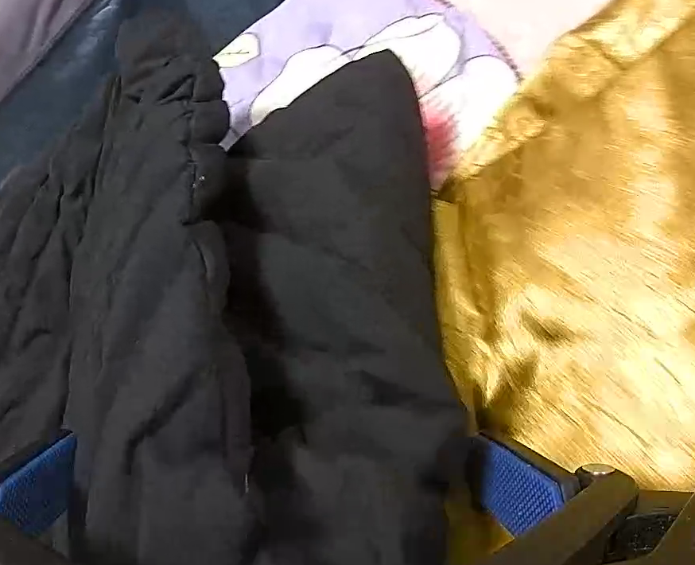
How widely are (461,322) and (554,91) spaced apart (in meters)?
0.086

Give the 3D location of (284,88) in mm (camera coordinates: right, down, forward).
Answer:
(-31, -99, 293)

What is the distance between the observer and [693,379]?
0.351ft

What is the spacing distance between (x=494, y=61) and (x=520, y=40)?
1.5cm

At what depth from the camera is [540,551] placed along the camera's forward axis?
0.228ft

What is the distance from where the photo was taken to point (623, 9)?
0.169m

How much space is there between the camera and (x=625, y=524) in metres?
0.081

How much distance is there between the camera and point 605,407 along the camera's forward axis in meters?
0.119

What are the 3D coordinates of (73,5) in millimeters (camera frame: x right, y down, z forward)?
(-278, -294, 528)

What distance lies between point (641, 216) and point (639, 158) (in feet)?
0.052

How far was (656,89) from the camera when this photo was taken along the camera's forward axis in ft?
0.444

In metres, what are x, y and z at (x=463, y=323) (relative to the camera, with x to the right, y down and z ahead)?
(0.030, 0.010, 0.148)

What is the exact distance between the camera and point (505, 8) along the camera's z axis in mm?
233

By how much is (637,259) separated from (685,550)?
0.252 feet

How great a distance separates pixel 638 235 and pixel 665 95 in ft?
0.132

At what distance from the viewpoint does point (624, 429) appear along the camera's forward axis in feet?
0.375

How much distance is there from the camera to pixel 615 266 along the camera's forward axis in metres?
0.128
